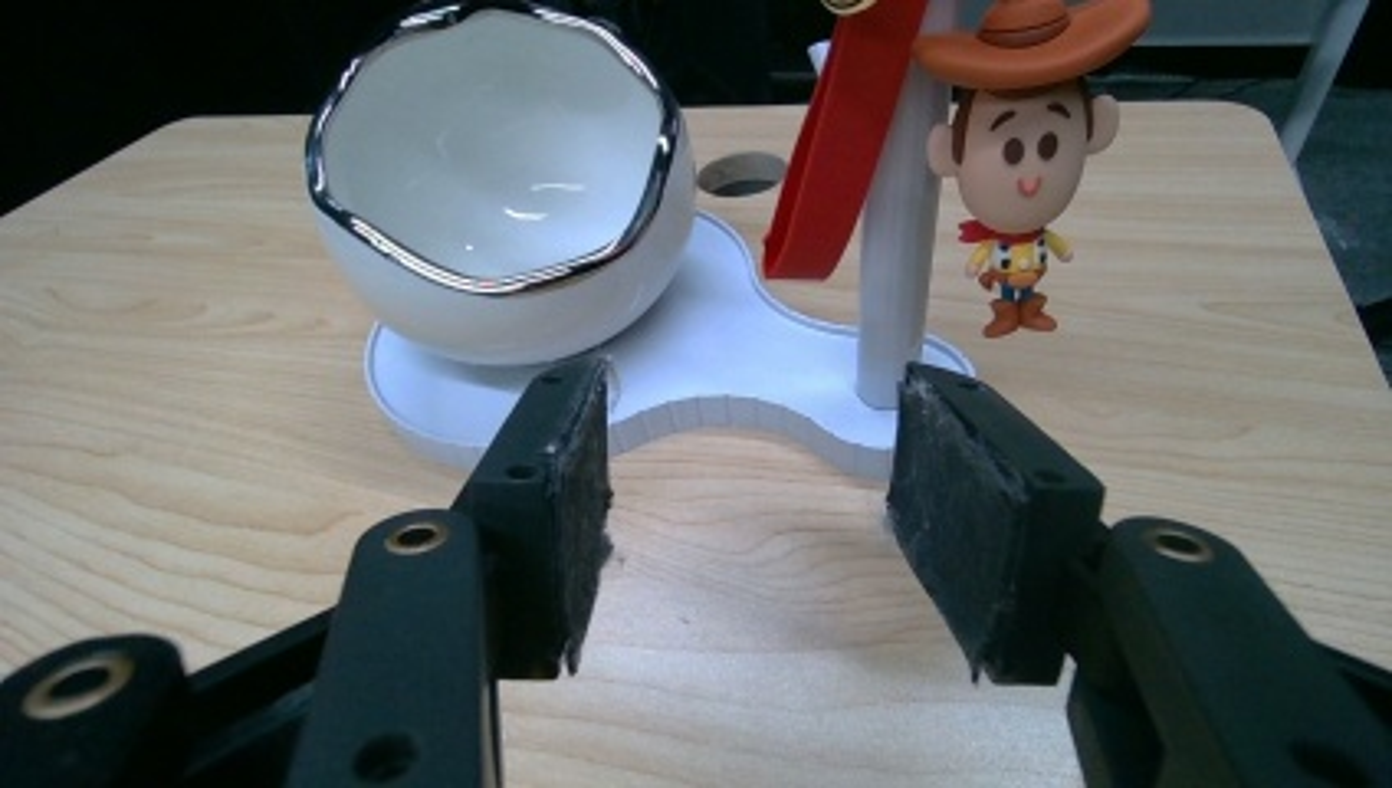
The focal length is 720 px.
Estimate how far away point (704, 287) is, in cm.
29.7
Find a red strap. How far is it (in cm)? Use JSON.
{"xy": [842, 132], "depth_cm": 14.9}
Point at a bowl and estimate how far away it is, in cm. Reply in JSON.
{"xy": [500, 172], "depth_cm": 30.0}
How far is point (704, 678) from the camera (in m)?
0.192
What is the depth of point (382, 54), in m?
0.241
